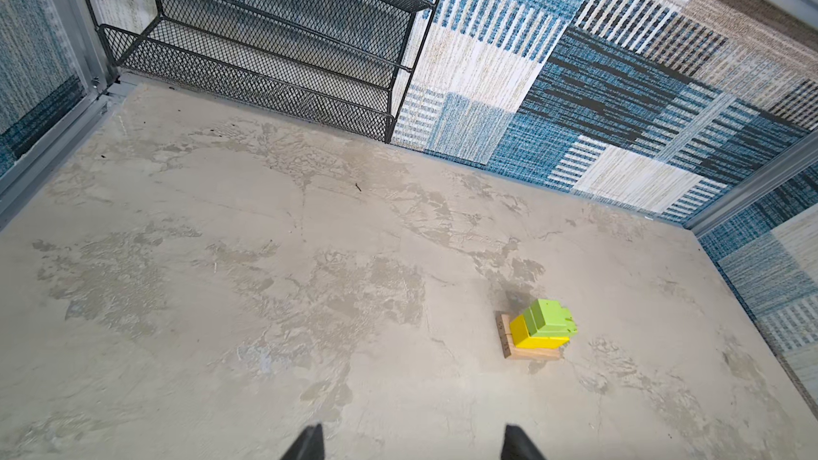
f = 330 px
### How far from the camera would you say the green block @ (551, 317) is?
37.1 cm.

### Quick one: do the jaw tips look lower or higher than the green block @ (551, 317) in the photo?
Lower.

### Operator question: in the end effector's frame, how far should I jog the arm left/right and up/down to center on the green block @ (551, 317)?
Right: 15.9 cm; down: 16.5 cm.

